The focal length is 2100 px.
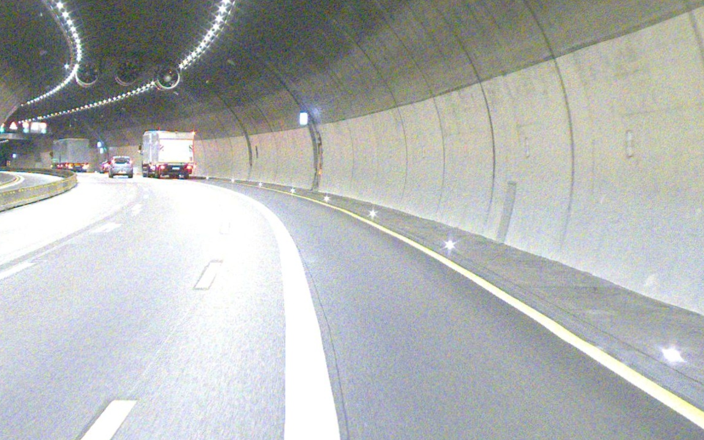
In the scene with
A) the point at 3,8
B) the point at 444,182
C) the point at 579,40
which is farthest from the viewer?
the point at 3,8

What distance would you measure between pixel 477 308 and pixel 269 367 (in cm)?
689

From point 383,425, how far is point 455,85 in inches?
1463

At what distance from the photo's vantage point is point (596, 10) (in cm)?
2690

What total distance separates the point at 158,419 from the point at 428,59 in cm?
3906

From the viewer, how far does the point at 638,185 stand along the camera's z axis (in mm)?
26454

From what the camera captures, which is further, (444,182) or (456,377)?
(444,182)

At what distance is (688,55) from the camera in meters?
22.3

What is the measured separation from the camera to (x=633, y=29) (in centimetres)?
2494

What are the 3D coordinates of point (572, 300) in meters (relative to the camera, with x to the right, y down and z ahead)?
(2.41, 0.88, 23.04)

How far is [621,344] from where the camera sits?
17.5 m

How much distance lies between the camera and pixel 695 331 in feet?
63.1

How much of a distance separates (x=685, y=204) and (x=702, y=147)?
3.56ft

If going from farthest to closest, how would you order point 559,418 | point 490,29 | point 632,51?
point 490,29
point 632,51
point 559,418

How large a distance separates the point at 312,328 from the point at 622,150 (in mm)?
9495

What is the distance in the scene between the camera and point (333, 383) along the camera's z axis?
1469 cm

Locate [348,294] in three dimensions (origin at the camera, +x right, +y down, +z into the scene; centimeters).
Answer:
(-4, 86, 2450)

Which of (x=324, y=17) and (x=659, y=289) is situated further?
(x=324, y=17)

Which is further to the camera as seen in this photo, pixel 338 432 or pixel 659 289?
pixel 659 289

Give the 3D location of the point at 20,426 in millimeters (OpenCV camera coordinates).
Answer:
(-1909, 1182, 12100)

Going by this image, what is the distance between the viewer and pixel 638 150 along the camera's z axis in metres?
26.5

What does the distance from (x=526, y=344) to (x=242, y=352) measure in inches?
108

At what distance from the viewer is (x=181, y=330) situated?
19.0 meters
